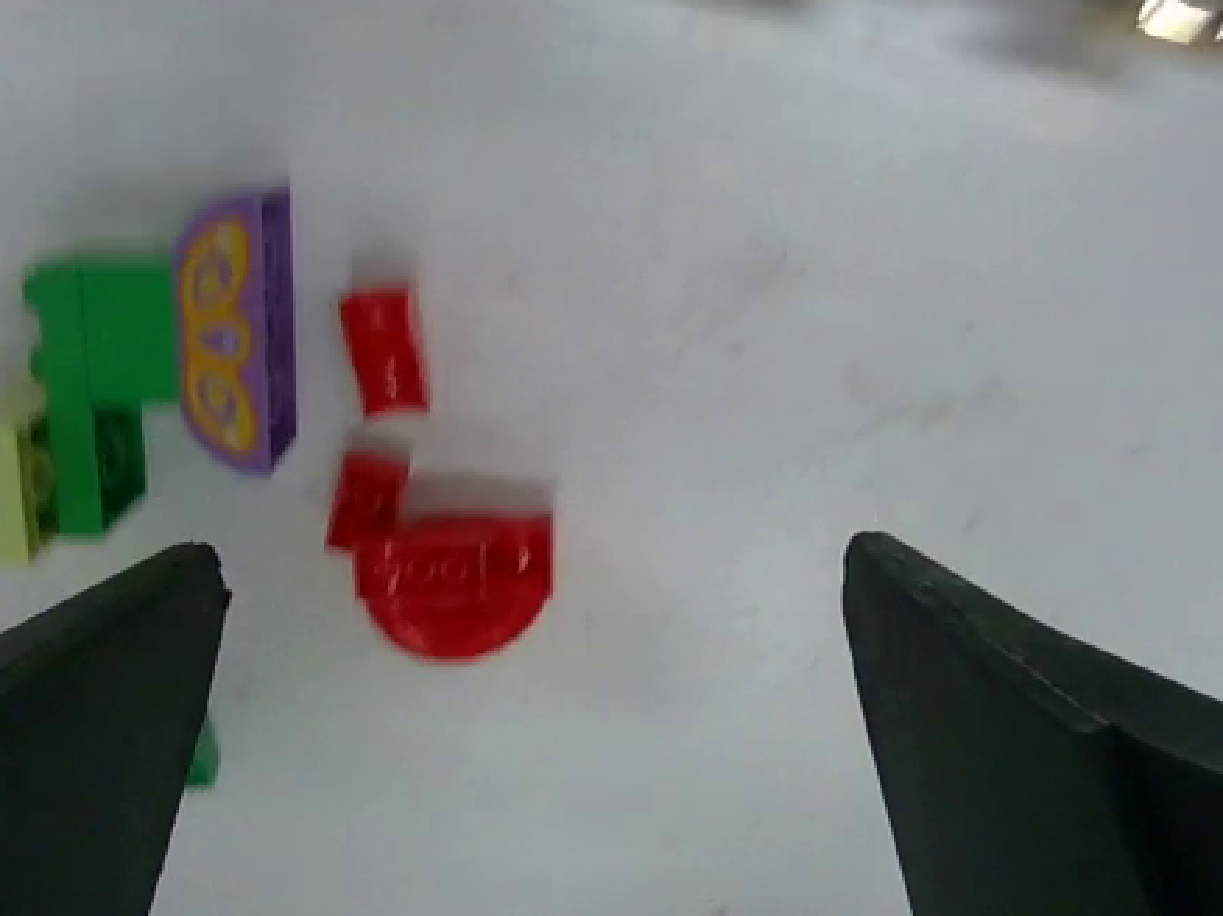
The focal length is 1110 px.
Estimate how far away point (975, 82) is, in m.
0.258
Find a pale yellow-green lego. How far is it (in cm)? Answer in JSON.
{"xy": [1, 467], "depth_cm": 22.6}
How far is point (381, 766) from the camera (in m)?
0.299
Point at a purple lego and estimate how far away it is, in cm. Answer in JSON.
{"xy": [233, 258], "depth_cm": 23.1}
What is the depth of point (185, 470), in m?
0.275
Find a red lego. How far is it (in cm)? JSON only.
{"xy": [381, 325], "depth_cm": 25.2}
